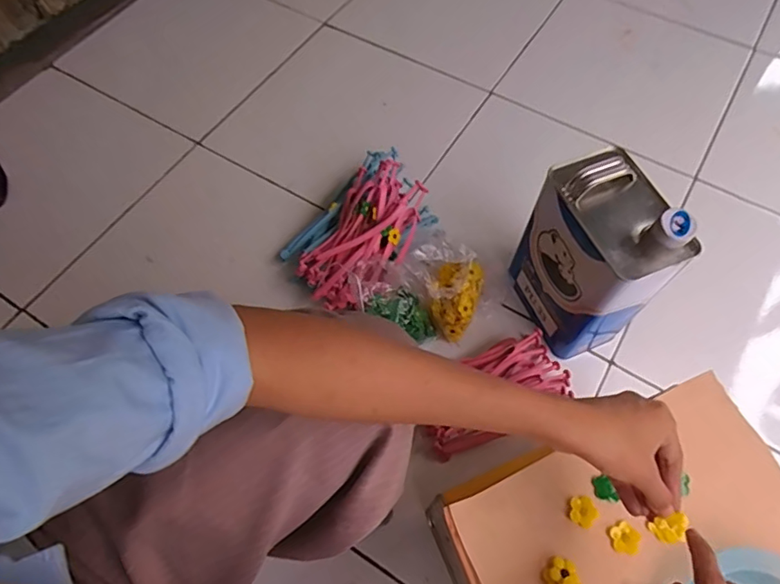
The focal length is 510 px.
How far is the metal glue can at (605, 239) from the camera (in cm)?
65.5
